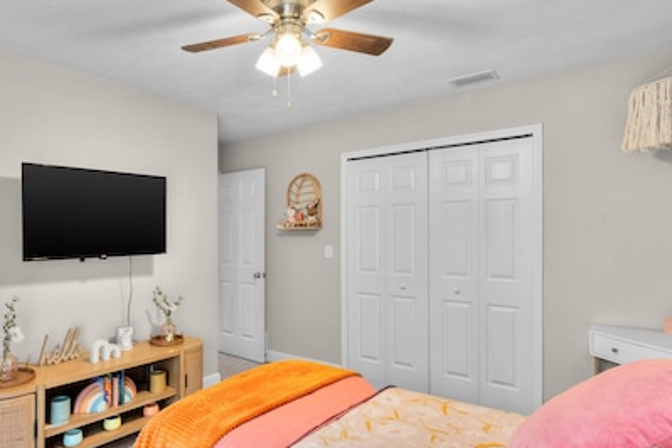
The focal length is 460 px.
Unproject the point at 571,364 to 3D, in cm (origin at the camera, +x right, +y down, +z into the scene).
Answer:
(151, 93, 334)

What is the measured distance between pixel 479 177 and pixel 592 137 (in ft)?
2.37

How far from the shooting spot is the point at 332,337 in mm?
4321

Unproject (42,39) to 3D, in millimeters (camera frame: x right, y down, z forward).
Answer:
(-1611, -1017, 2299)

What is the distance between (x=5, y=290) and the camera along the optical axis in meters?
2.40

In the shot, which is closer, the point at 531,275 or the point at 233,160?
the point at 531,275

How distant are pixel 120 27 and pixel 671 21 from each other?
9.16 feet

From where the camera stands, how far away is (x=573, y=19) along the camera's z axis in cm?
255

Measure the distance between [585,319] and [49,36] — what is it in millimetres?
3668

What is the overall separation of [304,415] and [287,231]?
285 centimetres

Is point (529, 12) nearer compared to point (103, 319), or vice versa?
point (529, 12)

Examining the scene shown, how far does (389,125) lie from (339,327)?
185 cm

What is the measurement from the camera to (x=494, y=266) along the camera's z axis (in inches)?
142

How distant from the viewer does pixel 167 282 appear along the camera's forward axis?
338 centimetres

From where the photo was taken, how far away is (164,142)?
3390mm

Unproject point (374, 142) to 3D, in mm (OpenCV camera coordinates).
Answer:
(301, -708, 4113)

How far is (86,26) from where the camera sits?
218 centimetres

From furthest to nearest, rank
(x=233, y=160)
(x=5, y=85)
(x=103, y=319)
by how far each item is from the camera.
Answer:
1. (x=233, y=160)
2. (x=103, y=319)
3. (x=5, y=85)

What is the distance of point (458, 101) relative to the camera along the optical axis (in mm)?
3735

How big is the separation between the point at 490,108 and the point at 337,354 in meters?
2.42

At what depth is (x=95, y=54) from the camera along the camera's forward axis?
2.53 metres

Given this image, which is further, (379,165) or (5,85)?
(379,165)

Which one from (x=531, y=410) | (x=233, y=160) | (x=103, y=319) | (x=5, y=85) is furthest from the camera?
(x=233, y=160)
